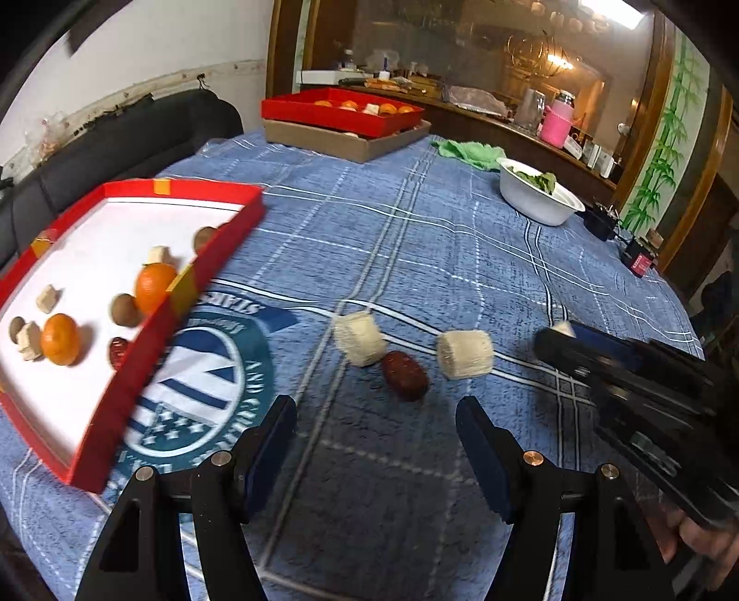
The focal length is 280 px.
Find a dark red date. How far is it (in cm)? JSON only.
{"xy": [404, 375], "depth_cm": 13.6}
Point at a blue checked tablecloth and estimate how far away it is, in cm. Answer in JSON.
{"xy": [439, 241], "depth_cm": 24.0}
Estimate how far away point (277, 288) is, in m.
0.180
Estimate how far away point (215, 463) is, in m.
0.068
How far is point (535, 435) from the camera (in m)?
0.136
